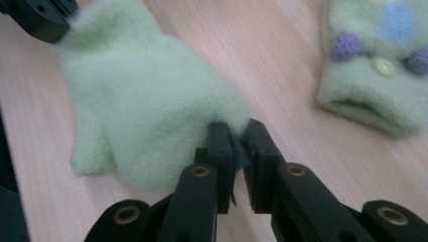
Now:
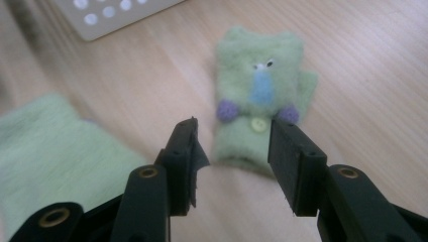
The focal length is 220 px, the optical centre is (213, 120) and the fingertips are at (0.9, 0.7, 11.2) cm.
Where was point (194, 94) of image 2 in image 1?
[293, 30]
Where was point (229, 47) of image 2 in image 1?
out of view
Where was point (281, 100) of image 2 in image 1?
[422, 37]
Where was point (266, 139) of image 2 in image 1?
[395, 84]
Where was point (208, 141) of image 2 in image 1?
[311, 84]
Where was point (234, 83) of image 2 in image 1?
[356, 15]
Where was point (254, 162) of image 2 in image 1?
[379, 109]
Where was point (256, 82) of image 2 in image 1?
[388, 14]
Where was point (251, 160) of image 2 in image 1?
[375, 106]
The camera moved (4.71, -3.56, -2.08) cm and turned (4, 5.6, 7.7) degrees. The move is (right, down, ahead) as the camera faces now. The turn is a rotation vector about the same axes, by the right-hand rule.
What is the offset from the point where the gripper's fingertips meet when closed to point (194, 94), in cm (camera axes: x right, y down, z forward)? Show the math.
Same point in image 1: (293, 30)
Lens distortion: small
Corrected for the turn = (293, 30) rotated by (-4, -5.6, -7.7) degrees = (257, 42)
Parallax in x = 257 − 194 = 63 px
Pixels from centre = 257 − 213 = 44 px
Depth = (focal length × move right − pixels from centre × move ahead) ÷ parallax = (220 × 4.71 − 44 × (-2.08)) ÷ 63 = (1036.2 − (-91.52)) ÷ 63 = 1127.72 ÷ 63 = 17.9 cm
Right of the camera = (x − centre x) × depth ÷ focal length = (194 − 213) × 17.9 ÷ 220 = -1.5 cm
Down from the camera = (y − centre y) × depth ÷ focal length = (94 − 120) × 17.9 ÷ 220 = -2.1 cm
From the fingertips = (right, down, depth) − fingertips = (-1.5, -2.1, 17.9) − (0.9, 0.7, 11.2) = (-2.4, -2.8, 6.7) cm
Would the fingertips close on that exact spot? no
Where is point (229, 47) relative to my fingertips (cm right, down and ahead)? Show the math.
Same point in image 1: out of view, so can't triangulate
Depth by eye ≈ 17.7 cm
Right of the camera = (x − centre x) × depth ÷ focal length = (229 − 213) × 17.7 ÷ 220 = 1.3 cm
Down from the camera = (y − centre y) × depth ÷ focal length = (47 − 120) × 17.7 ÷ 220 = -5.9 cm
From the fingertips = (right, down, depth) − fingertips = (1.3, -5.9, 17.7) − (0.9, 0.7, 11.2) = (0.4, -6.6, 6.5) cm
Would the fingertips close on that exact spot? no
